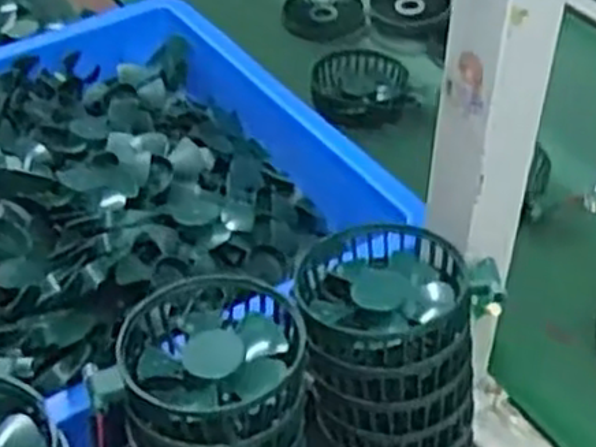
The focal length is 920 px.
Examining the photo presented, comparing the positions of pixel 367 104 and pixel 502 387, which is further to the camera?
pixel 367 104

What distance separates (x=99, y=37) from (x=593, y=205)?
0.434m

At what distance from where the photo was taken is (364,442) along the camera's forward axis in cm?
49.9

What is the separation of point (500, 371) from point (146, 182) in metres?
0.275

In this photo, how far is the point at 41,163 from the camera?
0.670 metres

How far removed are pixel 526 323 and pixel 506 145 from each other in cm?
20.9

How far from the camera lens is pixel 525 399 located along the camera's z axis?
60.3 cm

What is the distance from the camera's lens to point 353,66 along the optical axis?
843 millimetres

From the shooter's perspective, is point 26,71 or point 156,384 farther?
point 26,71

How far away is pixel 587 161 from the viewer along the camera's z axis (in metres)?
0.759

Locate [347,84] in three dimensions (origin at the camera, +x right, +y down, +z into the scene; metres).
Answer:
(0.045, -0.126, 0.831)

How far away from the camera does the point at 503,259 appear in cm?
52.9

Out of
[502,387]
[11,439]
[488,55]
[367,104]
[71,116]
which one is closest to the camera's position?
[11,439]

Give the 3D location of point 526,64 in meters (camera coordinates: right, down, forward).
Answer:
(0.111, -0.077, 0.451)

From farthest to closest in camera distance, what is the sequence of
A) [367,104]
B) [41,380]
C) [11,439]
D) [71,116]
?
[367,104] → [71,116] → [41,380] → [11,439]

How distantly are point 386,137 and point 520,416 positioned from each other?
12.01 inches

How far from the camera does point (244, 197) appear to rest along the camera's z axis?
64.3 cm

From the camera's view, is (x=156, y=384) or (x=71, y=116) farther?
(x=71, y=116)

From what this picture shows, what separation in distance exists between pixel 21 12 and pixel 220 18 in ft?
0.655

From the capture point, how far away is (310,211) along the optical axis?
670 millimetres

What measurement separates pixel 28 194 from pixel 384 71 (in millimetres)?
366

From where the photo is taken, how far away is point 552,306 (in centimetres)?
66.6

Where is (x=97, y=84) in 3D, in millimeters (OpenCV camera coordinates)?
(-174, -121, 796)
